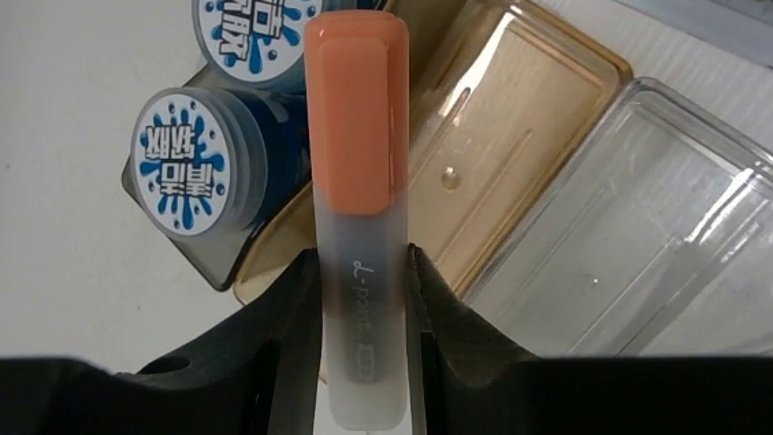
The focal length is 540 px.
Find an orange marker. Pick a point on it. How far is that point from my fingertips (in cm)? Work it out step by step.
Where the fingertips would meet: pixel (366, 260), depth ≈ 14.9 cm
Orange marker: pixel (353, 48), depth ≈ 11.4 cm
Ahead = object depth − fingertip depth = 11.4 − 14.9 = -3.5 cm
Right of the fingertips ≈ -0.2 cm
Down from the fingertips ≈ -4.9 cm
Total distance = √(ahead² + right² + down²) = √((-3.5)² + (-0.2)² + (-4.9)²) = 6.0 cm
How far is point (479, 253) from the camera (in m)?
0.243
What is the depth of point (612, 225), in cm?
22.1
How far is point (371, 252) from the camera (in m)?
0.133
